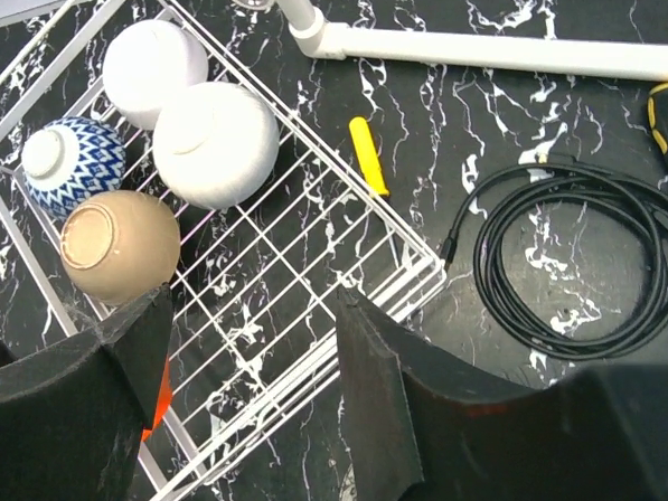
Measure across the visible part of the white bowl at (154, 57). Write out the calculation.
True size ~ 9.8 cm
Edge pixels: (113, 102), (187, 33)
Size in the image = sqrt((187 - 113)**2 + (102 - 33)**2) = 101 px
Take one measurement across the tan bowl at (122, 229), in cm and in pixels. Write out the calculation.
True size ~ 10.5 cm
Edge pixels: (66, 271), (173, 217)
Size in the image = sqrt((173 - 66)**2 + (271 - 217)**2) = 120 px
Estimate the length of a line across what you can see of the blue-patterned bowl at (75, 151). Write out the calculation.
True size ~ 10.3 cm
Edge pixels: (28, 189), (117, 136)
Size in the image = sqrt((117 - 28)**2 + (189 - 136)**2) = 104 px
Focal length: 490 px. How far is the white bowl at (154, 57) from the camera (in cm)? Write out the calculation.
Depth = focal length * true size / size in the image = 490 * 9.8 / 101 = 47.5 cm
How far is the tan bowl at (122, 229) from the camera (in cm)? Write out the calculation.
Depth = focal length * true size / size in the image = 490 * 10.5 / 120 = 42.9 cm
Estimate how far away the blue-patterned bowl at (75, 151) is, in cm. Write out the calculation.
Depth = focal length * true size / size in the image = 490 * 10.3 / 104 = 48.5 cm
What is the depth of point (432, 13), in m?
0.460
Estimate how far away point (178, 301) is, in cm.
50.2
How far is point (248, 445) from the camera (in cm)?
44.0
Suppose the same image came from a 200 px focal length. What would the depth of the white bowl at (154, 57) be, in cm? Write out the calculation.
Depth = focal length * true size / size in the image = 200 * 9.8 / 101 = 19.4 cm
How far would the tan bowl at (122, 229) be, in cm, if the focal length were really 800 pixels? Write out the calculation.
Depth = focal length * true size / size in the image = 800 * 10.5 / 120 = 70.0 cm
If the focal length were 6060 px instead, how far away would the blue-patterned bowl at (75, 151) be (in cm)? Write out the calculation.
Depth = focal length * true size / size in the image = 6060 * 10.3 / 104 = 600.2 cm
